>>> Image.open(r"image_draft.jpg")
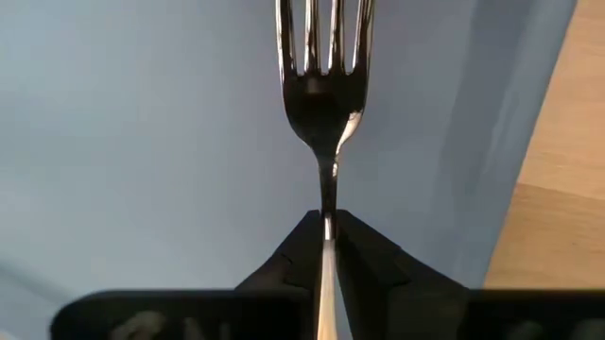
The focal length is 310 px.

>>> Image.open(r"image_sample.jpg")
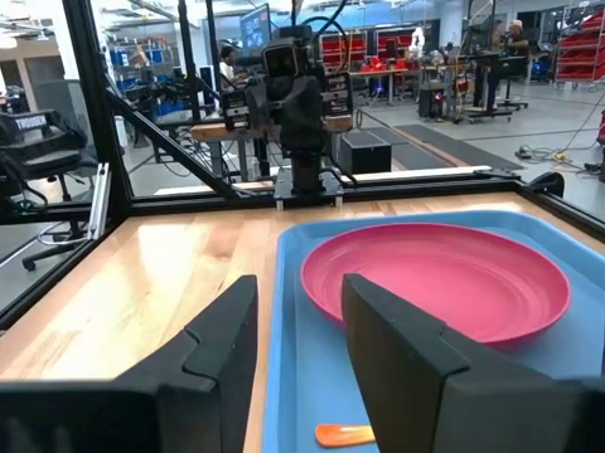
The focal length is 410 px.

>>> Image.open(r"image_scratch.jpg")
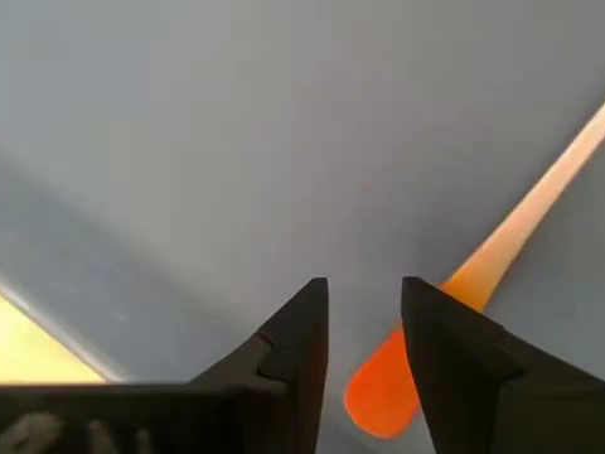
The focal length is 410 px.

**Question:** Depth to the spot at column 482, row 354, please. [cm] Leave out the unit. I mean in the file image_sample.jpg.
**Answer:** 6.8

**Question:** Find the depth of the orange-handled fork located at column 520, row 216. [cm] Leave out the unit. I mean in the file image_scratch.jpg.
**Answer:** 10.2

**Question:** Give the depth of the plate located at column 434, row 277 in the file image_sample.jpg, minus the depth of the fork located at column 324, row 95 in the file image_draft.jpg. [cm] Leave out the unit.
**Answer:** 38.0

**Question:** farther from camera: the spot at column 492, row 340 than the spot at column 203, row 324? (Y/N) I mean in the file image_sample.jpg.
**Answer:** Y

